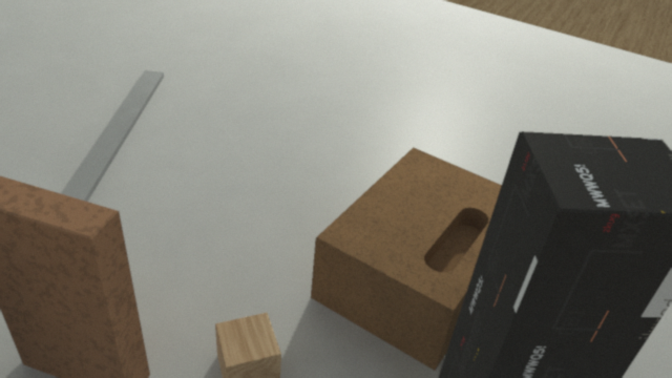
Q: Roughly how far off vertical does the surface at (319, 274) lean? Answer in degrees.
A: 0 degrees.
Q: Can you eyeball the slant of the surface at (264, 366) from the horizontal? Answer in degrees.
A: 90 degrees.
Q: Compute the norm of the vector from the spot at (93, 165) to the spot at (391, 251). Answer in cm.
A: 26.0 centimetres.
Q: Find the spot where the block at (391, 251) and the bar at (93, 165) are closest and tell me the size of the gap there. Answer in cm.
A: 17.8 centimetres.
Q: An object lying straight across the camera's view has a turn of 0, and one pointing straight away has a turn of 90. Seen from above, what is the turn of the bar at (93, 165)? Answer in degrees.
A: 86 degrees.
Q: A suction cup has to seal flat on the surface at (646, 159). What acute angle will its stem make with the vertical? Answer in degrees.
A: 0 degrees.
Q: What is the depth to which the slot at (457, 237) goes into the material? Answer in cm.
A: 1.6 centimetres.
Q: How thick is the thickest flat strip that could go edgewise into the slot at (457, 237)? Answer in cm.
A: 1.9 centimetres.
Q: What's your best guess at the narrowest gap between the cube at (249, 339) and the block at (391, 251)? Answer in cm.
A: 4.6 centimetres.
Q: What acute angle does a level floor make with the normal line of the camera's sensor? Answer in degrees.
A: 39 degrees.
